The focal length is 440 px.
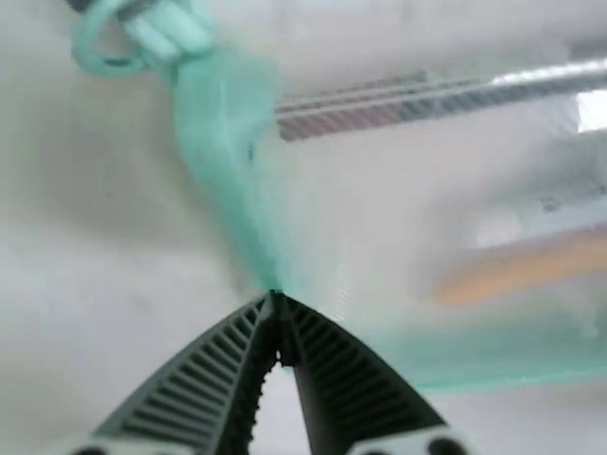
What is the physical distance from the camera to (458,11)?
0.104m

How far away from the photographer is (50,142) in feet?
0.398

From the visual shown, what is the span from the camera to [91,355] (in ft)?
0.615

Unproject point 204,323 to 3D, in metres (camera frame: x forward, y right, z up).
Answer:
(0.175, -0.039, -0.037)

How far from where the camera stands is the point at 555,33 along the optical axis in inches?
4.27

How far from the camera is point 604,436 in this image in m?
0.263

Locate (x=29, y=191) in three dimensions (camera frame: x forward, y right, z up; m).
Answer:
(0.131, -0.080, 0.010)

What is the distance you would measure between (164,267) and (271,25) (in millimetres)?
89

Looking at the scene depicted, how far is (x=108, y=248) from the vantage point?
0.485 feet

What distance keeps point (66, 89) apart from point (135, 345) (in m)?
0.111

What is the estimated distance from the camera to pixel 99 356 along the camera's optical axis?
0.188 meters

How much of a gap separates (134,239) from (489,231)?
118mm

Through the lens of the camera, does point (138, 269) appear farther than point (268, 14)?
Yes

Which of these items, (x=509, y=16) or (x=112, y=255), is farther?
(x=112, y=255)

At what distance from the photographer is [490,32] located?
4.25 inches

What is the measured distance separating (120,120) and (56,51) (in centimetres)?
2.1

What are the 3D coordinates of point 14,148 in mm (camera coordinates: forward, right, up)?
(122, -79, 22)

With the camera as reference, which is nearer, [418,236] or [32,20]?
[32,20]

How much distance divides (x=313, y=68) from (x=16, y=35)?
0.228 feet

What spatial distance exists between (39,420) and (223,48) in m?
0.213

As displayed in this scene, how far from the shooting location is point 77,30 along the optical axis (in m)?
0.104
